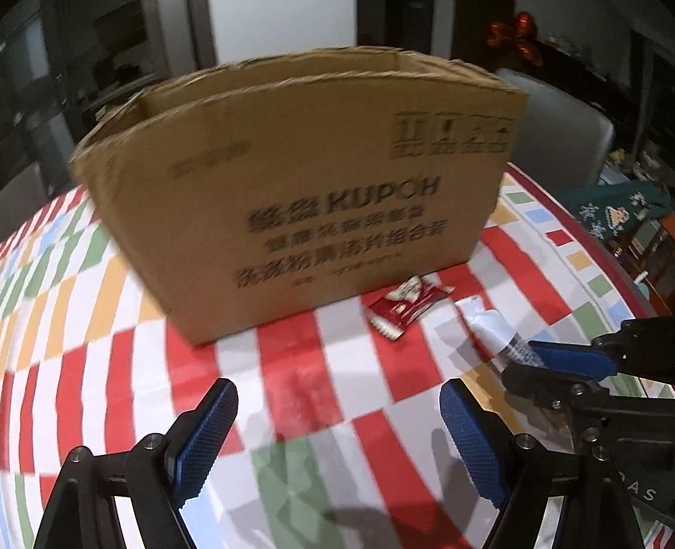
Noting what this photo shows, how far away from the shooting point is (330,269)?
0.173 m

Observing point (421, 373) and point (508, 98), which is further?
point (421, 373)

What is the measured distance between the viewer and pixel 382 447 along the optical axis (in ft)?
0.464

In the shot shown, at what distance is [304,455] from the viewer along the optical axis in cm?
13.9

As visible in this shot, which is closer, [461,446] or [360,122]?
[461,446]

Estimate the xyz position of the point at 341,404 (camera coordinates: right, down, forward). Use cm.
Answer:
(0.2, 7.6, 15.9)

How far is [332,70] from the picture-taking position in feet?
0.671

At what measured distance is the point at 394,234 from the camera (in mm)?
170

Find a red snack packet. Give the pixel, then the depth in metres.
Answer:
(407, 303), 0.192 metres

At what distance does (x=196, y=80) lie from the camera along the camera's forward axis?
0.171 meters

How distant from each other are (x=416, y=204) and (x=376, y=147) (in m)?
0.047

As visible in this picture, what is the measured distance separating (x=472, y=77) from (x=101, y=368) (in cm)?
35.0

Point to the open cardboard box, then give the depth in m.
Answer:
(314,208), 0.136 m

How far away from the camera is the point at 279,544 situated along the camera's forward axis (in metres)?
0.104

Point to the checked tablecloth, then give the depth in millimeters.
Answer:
(295,375), 172 millimeters

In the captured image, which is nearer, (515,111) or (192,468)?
(192,468)

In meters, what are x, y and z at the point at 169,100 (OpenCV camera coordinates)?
(-0.130, -0.140, 0.172)

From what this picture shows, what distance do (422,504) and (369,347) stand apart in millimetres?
104

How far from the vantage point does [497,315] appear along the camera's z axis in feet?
0.450

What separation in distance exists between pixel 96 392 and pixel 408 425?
23.1 centimetres
